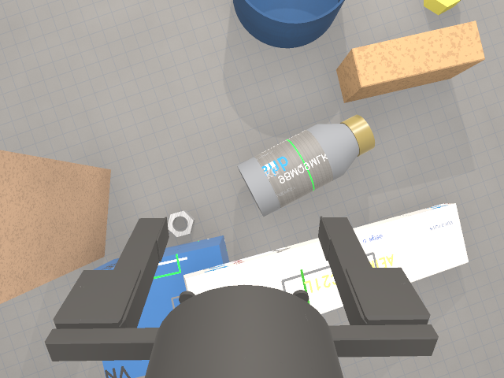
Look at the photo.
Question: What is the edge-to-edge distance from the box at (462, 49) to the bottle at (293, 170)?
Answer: 1.5 cm

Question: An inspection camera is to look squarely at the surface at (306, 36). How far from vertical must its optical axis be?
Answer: 89 degrees

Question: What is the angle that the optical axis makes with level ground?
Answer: 89 degrees

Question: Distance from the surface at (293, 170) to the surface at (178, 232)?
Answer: 10.7 cm

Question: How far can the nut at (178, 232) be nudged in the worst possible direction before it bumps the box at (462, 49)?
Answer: 16.0 cm

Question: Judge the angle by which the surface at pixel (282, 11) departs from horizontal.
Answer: 0 degrees

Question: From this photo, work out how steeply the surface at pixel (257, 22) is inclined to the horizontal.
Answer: 89 degrees

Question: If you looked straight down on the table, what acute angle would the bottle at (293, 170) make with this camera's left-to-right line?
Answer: 28 degrees

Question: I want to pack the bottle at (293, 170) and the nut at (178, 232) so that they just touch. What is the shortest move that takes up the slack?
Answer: 5.2 cm

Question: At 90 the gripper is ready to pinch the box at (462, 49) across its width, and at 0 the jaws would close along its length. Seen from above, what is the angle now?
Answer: 13 degrees

